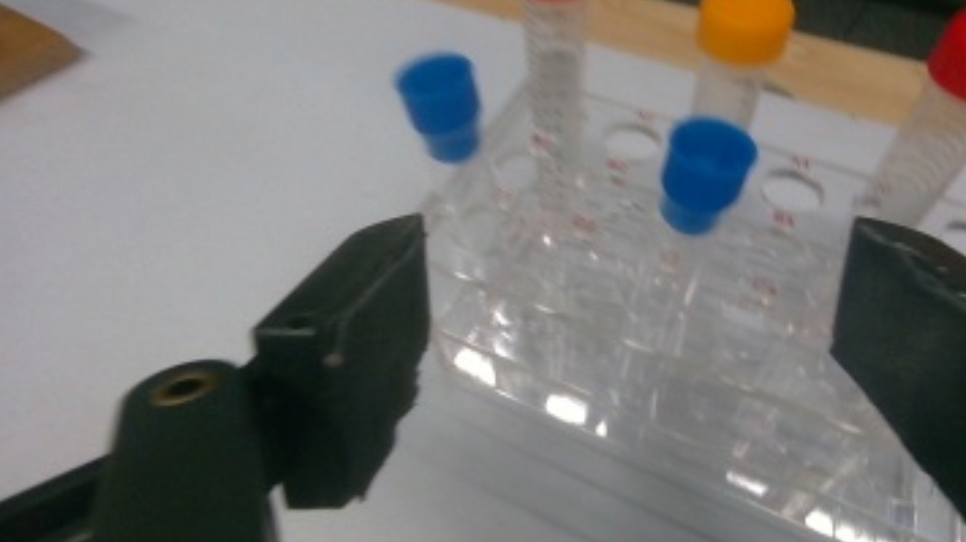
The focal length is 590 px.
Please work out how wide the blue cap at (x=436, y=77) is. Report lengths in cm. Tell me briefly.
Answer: For the blue cap at (x=436, y=77), the width is 1.5 centimetres.
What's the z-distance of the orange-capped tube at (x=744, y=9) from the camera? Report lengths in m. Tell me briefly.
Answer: Measured from the camera, the orange-capped tube at (x=744, y=9) is 0.131 metres away.
